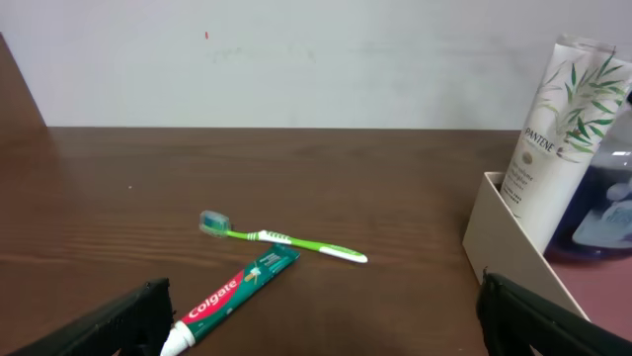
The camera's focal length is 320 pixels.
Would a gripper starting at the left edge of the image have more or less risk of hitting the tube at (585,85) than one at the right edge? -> Less
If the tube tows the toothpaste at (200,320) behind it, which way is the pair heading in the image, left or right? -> Right
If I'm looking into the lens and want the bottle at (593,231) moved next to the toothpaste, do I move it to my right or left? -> Right
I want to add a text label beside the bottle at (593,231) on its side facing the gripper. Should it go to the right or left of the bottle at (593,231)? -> Left
